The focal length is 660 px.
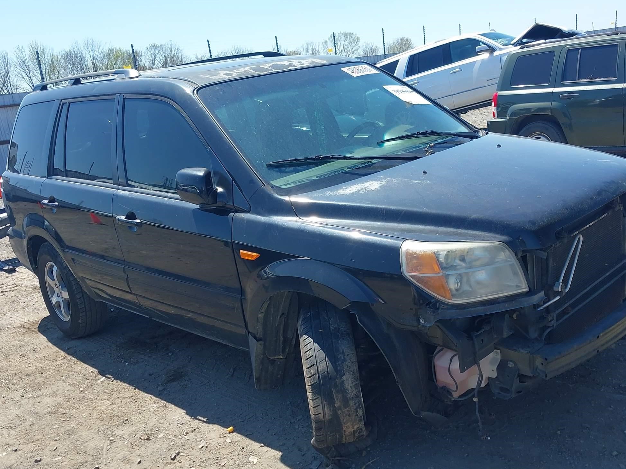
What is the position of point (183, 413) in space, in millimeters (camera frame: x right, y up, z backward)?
(-825, -1143, -4163)

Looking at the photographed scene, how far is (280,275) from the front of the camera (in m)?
3.30

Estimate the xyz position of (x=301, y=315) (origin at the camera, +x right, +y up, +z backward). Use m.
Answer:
(-0.06, -0.42, -3.38)

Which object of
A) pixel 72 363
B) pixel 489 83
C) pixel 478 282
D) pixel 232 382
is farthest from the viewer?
pixel 489 83

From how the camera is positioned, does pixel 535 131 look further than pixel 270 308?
Yes

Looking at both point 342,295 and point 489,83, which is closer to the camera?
point 342,295

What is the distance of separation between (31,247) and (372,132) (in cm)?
346

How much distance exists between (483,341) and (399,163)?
1271mm

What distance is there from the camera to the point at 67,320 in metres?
5.72

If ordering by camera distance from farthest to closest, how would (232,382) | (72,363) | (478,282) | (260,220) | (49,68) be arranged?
(49,68) → (72,363) → (232,382) → (260,220) → (478,282)

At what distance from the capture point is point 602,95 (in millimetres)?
8788

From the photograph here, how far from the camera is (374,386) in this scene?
3470 mm

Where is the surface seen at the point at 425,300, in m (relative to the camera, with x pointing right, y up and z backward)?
(0.48, -0.28, -2.81)

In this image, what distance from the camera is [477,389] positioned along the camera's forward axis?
9.77 ft

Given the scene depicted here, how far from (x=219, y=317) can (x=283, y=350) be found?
554mm

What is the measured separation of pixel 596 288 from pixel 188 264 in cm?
231

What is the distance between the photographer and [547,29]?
13.8 metres

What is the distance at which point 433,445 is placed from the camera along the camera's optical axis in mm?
3367

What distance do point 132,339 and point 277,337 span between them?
2453mm

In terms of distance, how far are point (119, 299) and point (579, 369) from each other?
10.6ft

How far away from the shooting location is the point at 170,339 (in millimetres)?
5413

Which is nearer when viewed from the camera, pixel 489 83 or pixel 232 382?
pixel 232 382

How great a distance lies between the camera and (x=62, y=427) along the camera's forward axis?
4.27m
